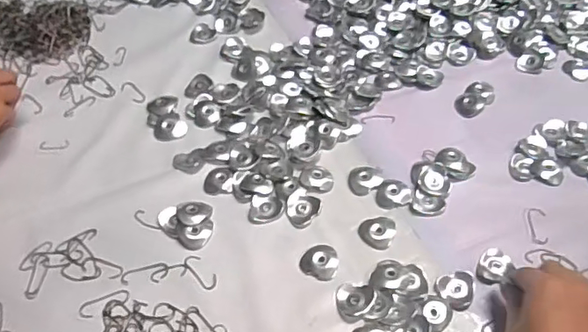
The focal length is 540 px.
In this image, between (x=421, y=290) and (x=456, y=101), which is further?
(x=456, y=101)

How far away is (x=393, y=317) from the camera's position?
1.533 feet

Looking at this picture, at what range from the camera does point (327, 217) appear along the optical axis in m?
0.548

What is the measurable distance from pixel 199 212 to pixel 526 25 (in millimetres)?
489

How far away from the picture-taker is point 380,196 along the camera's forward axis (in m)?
0.558

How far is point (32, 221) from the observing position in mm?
574

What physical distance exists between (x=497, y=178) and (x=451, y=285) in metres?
0.144

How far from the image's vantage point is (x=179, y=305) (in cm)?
50.0

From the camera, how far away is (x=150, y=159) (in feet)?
2.019

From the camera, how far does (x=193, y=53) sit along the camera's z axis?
72.8cm

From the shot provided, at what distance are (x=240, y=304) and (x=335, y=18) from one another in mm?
426

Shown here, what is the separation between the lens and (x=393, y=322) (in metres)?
0.465

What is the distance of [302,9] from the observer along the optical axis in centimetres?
77.3

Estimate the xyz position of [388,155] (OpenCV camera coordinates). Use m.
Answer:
(0.106, -0.012, 0.594)

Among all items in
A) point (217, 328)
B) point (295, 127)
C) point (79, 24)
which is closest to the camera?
point (217, 328)

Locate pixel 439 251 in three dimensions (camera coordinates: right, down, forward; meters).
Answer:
(0.142, 0.084, 0.511)

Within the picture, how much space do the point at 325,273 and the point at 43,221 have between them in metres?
0.296

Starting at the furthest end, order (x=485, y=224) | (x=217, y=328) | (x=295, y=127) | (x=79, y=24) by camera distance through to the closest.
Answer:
1. (x=79, y=24)
2. (x=295, y=127)
3. (x=485, y=224)
4. (x=217, y=328)

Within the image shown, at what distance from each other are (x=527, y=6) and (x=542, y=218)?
0.338 m

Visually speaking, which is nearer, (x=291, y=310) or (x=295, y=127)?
(x=291, y=310)

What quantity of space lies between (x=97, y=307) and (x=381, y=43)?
1.514 feet

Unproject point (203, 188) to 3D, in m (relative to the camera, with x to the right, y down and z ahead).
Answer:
(-0.096, 0.024, 0.583)

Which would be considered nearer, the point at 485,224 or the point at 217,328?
the point at 217,328
